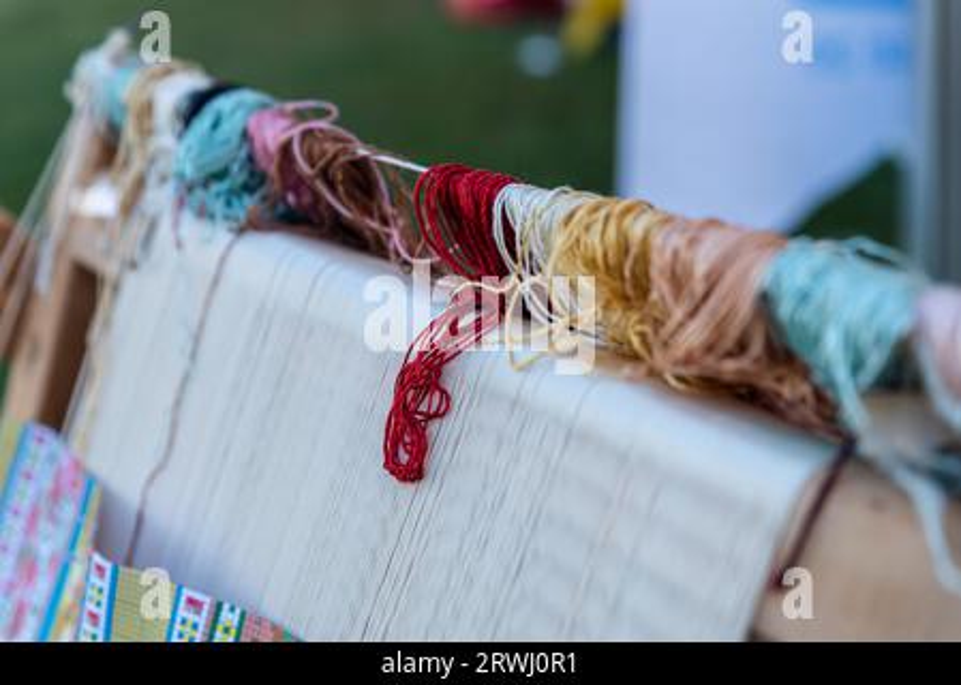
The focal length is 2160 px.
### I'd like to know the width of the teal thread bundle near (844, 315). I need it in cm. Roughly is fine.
8

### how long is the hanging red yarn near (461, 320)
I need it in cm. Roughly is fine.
20

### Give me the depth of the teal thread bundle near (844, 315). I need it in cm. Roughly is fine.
108

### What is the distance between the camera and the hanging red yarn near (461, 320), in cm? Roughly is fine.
135

